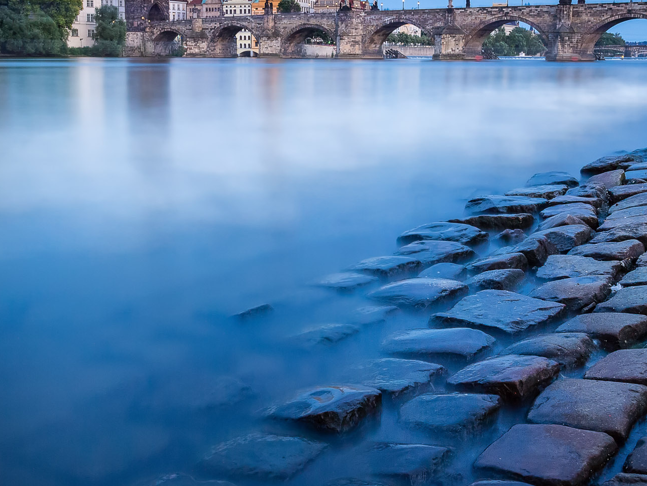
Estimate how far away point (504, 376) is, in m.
2.402
